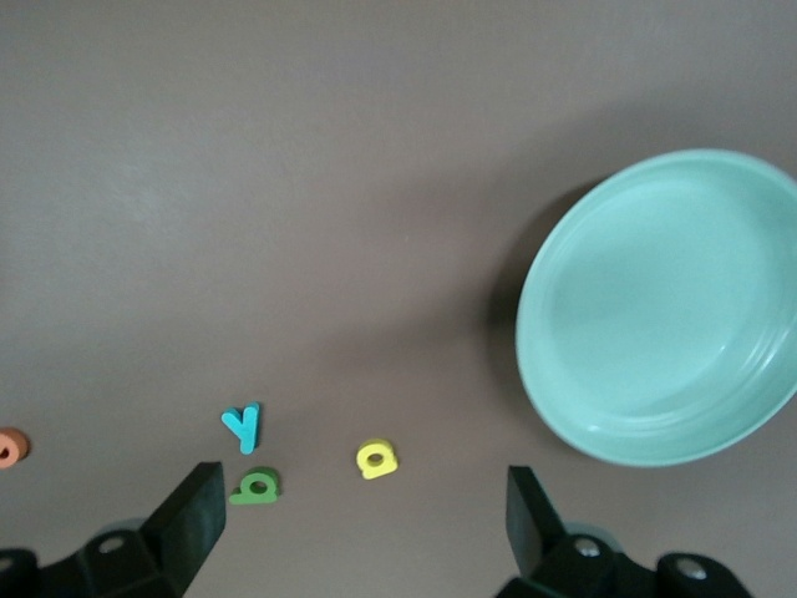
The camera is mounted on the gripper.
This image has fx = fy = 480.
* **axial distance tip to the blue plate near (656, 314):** 0.15 metres
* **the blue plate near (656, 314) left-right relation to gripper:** right
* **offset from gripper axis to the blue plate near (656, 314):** 0.18 metres to the right / 0.03 metres up
